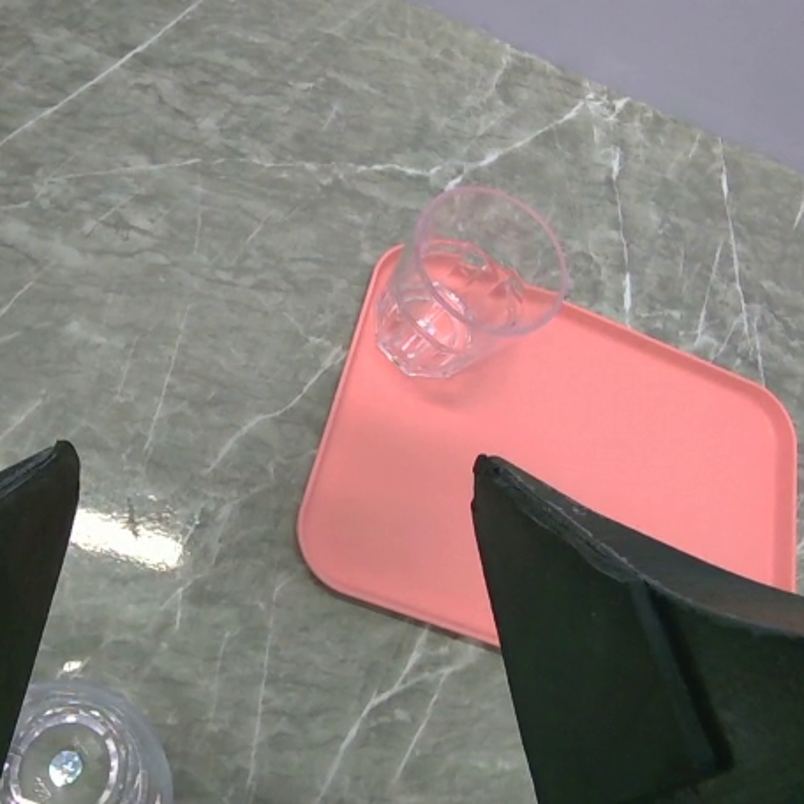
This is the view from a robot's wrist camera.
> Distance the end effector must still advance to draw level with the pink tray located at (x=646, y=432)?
17.8 centimeters
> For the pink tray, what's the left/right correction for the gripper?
right: 22.5 centimeters
